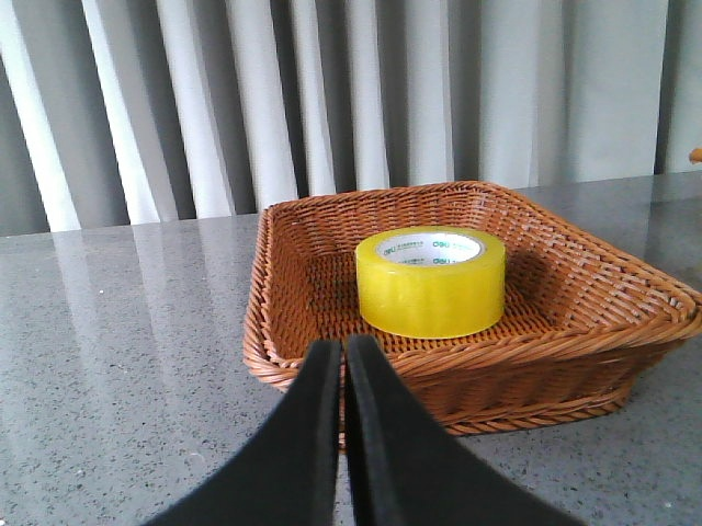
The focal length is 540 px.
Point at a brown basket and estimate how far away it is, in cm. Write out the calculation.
Location: (273, 317)
Endpoints: (257, 253), (661, 359)
Span in the image = sqrt((661 - 257)^2 + (359 - 253)^2) = 418 px
Real span ≈ 26.3 cm
Depth = focal length * real span / span in the image = 540 * 26.3 / 418 = 34.0 cm
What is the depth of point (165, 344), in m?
0.413
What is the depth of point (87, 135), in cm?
73.2
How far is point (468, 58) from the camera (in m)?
0.730
